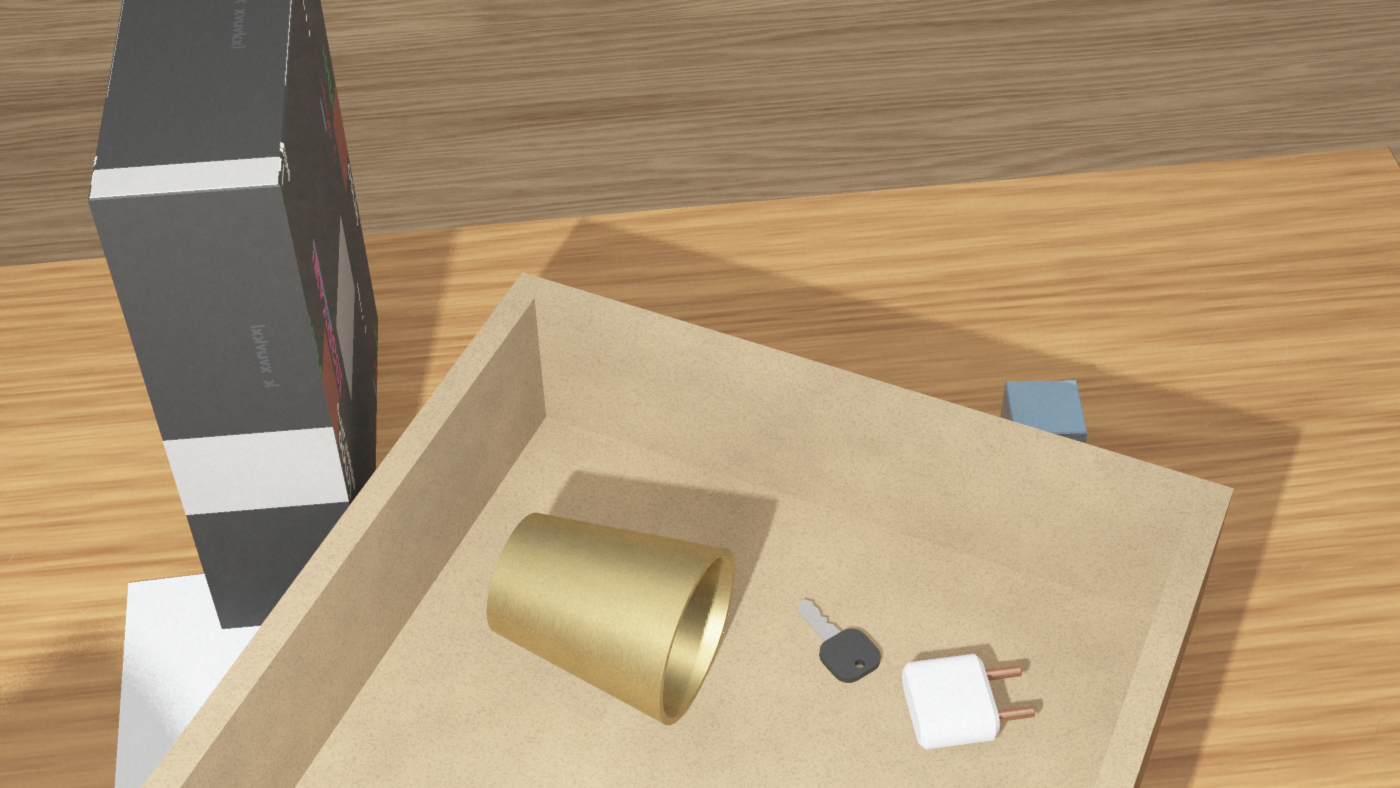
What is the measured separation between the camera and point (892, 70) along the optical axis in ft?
7.953

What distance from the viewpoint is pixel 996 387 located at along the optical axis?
0.871 meters

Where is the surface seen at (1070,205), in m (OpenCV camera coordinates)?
(0.181, -0.092, 0.956)

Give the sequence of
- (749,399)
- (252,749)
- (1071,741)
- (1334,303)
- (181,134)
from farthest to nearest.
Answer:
(1334,303) > (749,399) > (1071,741) > (252,749) > (181,134)

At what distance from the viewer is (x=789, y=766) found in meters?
0.733

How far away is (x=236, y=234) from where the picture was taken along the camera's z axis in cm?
63.3

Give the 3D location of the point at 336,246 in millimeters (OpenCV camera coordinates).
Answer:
(-141, -57, 759)

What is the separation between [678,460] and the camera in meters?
0.839

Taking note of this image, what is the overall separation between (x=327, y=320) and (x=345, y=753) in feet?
0.541

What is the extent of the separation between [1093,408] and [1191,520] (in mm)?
148

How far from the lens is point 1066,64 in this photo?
2.429 meters

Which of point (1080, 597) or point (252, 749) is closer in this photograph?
point (252, 749)

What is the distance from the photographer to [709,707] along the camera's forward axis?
75.1 centimetres

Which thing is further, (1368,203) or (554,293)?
(1368,203)

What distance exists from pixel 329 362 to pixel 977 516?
0.867ft

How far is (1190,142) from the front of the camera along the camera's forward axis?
91.41 inches

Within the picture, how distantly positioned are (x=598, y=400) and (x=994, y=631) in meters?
0.194

